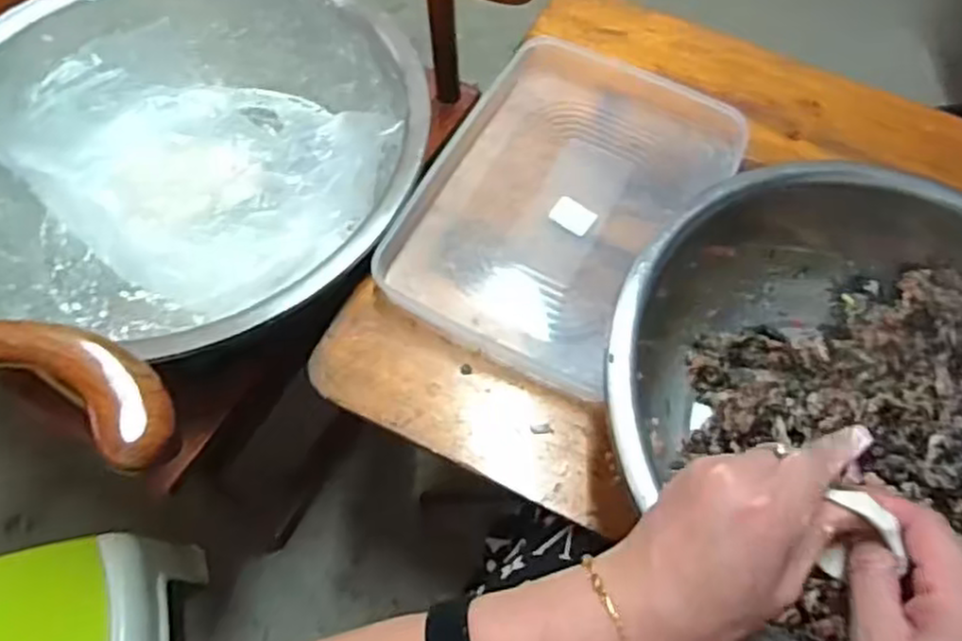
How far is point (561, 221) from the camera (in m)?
0.678
